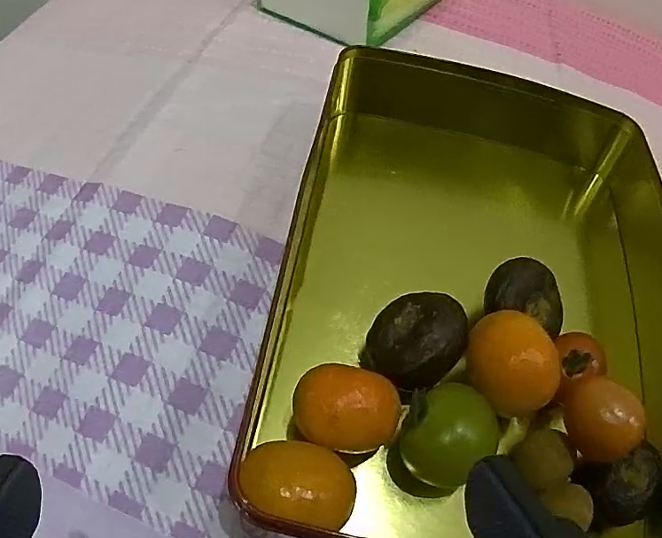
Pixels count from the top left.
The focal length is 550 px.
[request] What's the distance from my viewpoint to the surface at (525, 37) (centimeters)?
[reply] 39.3 cm
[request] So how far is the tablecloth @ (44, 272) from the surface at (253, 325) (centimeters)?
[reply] 10.2 cm
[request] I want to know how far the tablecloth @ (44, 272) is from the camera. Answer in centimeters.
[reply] 22.8 cm
